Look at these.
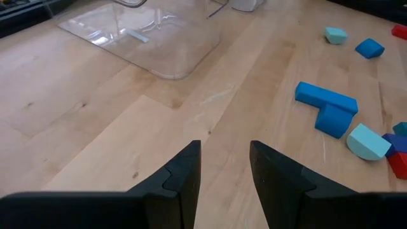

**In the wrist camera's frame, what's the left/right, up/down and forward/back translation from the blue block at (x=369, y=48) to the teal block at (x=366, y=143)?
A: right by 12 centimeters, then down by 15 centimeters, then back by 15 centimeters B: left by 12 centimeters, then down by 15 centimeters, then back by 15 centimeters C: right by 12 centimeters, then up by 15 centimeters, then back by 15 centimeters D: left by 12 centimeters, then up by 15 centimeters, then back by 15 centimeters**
B: left by 12 centimeters, then down by 15 centimeters, then back by 15 centimeters

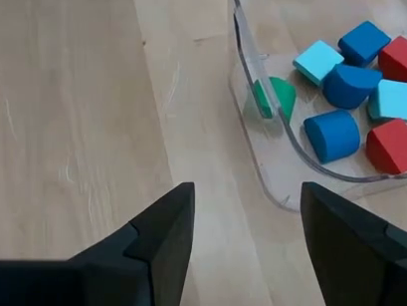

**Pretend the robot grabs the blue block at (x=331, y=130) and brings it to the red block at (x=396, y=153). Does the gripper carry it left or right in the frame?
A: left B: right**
B: right

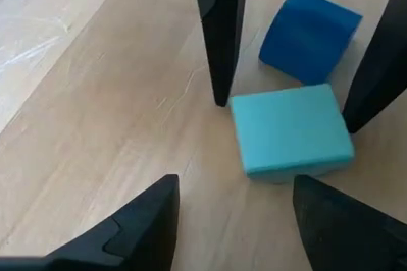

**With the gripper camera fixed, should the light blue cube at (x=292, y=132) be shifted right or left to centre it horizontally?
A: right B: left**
B: left

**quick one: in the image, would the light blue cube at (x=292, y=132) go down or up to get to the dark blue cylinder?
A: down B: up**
B: up

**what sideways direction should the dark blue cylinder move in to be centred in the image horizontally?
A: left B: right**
A: left

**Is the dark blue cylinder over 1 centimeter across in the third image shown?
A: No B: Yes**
B: Yes

